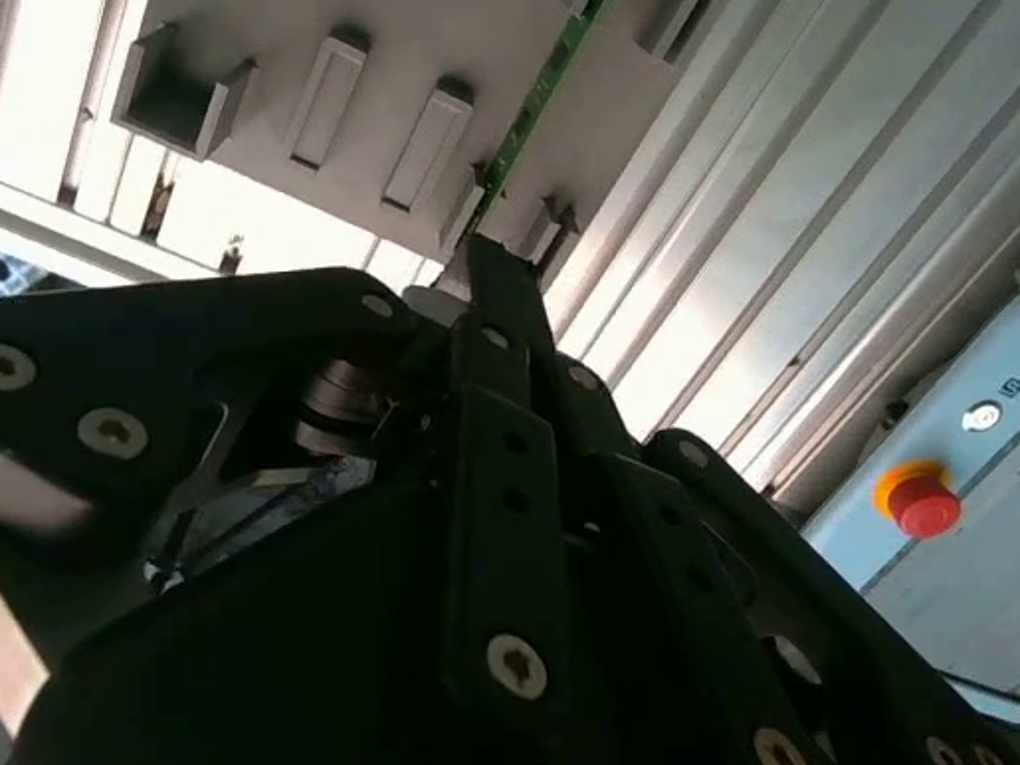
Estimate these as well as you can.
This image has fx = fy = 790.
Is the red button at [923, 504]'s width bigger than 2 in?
Nope
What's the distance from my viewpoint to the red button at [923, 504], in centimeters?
36.6
